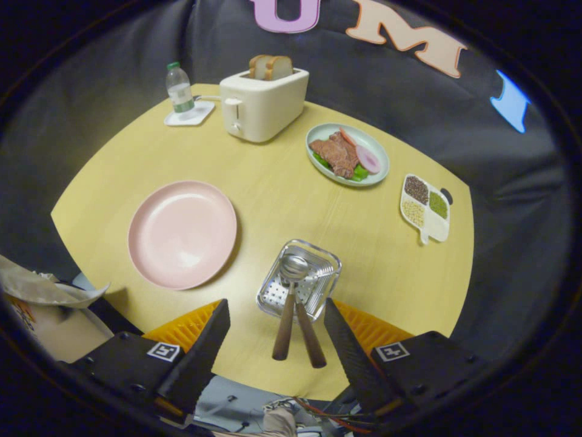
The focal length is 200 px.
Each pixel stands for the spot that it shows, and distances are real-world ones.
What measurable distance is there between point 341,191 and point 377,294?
24.5 centimetres

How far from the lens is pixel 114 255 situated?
28.4 centimetres

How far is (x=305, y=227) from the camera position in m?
0.36

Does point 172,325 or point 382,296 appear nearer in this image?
point 172,325

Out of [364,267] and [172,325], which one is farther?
[364,267]

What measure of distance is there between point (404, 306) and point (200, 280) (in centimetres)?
38.0

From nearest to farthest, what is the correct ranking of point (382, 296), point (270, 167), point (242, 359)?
1. point (242, 359)
2. point (382, 296)
3. point (270, 167)

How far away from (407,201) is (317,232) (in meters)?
0.23

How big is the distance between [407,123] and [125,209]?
0.85 m

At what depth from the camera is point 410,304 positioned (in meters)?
0.31

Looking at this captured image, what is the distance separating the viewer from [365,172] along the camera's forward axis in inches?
15.76

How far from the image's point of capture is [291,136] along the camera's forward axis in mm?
452

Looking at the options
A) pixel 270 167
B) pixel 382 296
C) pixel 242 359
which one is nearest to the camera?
pixel 242 359

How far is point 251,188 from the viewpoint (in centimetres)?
37.8

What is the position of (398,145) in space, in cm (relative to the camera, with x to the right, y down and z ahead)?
(32.6, -25.4, 50.1)

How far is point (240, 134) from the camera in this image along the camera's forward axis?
0.40 m

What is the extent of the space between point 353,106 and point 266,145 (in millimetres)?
393

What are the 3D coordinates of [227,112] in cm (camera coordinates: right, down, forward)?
(-13.6, -26.6, 35.9)

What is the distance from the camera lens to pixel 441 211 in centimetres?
39.5

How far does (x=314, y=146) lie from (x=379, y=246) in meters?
0.28

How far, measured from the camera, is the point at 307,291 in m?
0.30

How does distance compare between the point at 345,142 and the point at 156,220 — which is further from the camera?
the point at 345,142

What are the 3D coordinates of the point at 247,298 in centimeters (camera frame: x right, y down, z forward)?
(-7.0, 14.9, 29.1)
